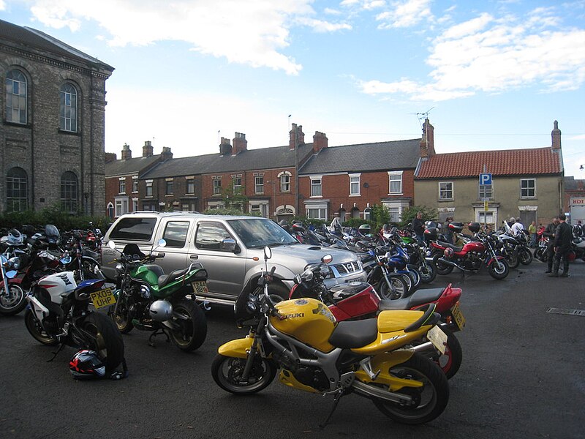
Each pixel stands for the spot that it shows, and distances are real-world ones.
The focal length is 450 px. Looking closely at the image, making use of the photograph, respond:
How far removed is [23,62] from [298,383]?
81.4 ft

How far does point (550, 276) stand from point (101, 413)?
12.5m

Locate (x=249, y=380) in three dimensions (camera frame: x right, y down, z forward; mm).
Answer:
(-423, 1593, 4488)

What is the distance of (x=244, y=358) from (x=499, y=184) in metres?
35.7

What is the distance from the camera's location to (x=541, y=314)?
26.2 ft

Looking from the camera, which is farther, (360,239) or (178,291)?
(360,239)

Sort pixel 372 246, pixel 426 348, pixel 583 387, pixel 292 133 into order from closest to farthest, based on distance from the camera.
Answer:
1. pixel 426 348
2. pixel 583 387
3. pixel 372 246
4. pixel 292 133

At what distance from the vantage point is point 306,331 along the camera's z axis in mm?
3902

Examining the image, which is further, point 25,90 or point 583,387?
point 25,90

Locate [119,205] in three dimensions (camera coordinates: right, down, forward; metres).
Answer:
(-21.18, -1.66, 55.62)

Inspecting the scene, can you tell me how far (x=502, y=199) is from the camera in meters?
35.4

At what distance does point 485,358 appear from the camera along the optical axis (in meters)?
5.59

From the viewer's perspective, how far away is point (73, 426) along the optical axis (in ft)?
12.7

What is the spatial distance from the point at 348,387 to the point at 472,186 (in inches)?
1401

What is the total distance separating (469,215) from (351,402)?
34830 millimetres

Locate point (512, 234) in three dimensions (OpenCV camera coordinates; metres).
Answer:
(7.72, 0.53, 15.96)

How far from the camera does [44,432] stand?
376 cm

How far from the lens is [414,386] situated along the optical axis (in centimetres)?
367

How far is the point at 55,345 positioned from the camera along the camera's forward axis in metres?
6.11

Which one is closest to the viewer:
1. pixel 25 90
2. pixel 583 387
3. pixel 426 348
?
pixel 426 348

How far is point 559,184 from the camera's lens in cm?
3447

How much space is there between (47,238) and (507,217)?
3332 cm

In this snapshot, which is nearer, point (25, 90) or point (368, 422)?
point (368, 422)
